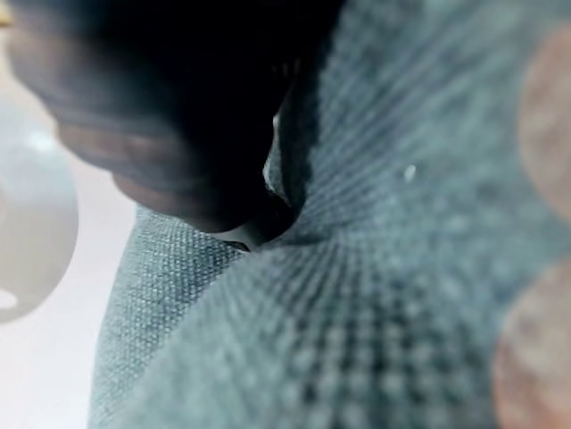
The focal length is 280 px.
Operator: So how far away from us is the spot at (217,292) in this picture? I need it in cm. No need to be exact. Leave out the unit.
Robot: 7
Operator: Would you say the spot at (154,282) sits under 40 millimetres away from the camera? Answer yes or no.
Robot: no
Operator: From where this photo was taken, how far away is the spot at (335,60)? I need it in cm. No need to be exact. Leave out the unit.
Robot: 6
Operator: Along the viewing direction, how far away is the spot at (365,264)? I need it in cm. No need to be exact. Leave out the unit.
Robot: 6
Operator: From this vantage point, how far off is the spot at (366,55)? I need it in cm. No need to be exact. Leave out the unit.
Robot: 5
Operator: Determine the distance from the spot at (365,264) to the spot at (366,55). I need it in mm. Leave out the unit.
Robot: 39
